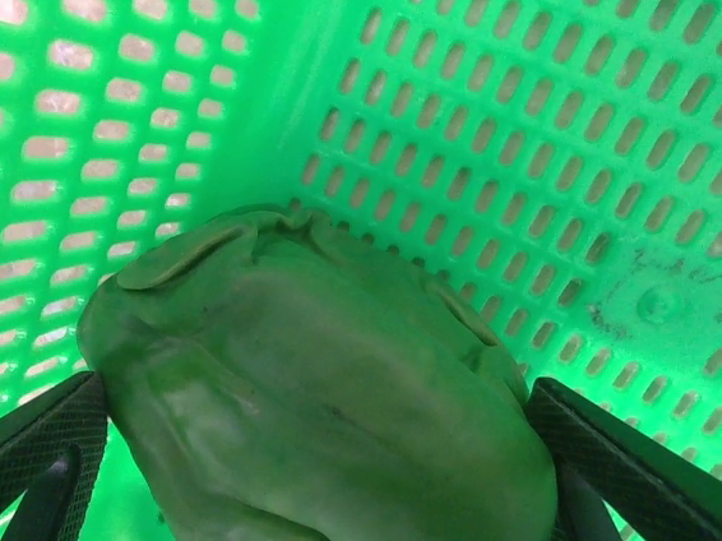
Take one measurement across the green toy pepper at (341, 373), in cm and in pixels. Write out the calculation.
Actual size ≈ 9.2 cm
Endpoints: (98, 373), (521, 373)
Apparent size = 521 - 98 = 423 px
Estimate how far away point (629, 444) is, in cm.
7.4
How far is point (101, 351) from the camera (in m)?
0.101
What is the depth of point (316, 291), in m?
0.095
